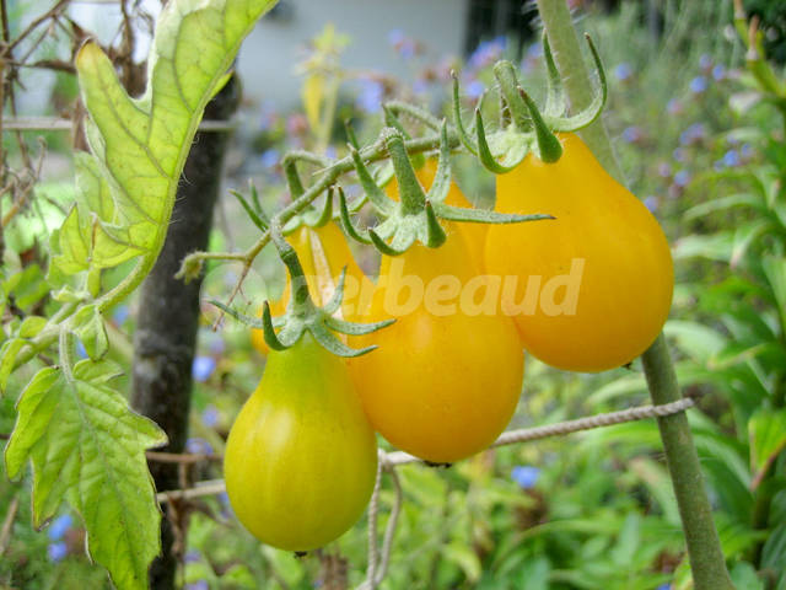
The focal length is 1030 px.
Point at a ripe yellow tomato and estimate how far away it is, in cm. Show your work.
Pixel: (581, 262)
Edge pixels: (534, 156), (618, 365)
Span in pixels = √((618 - 534)² + (365 - 156)²) = 225 px
Actual span ≈ 3.9 cm
Distance from the camera = focal length × actual span / span in pixels = 1030 × 3.9 / 225 = 17.9 cm
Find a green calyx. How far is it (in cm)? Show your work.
Pixel: (413, 203)
Edge pixels: (339, 196), (550, 218)
Span in pixels = √((550 - 339)² + (218 - 196)²) = 212 px
Actual span ≈ 3.7 cm
Distance from the camera = focal length × actual span / span in pixels = 1030 × 3.7 / 212 = 18.0 cm
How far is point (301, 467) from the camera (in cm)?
17.2
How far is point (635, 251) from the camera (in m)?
0.175
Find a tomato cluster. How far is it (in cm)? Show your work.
Pixel: (447, 341)
Edge pixels: (230, 495), (639, 204)
Span in pixels = √((639 - 230)² + (495 - 204)²) = 502 px
Actual span ≈ 8.6 cm
Distance from the camera = focal length × actual span / span in pixels = 1030 × 8.6 / 502 = 17.6 cm
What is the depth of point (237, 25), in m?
0.157
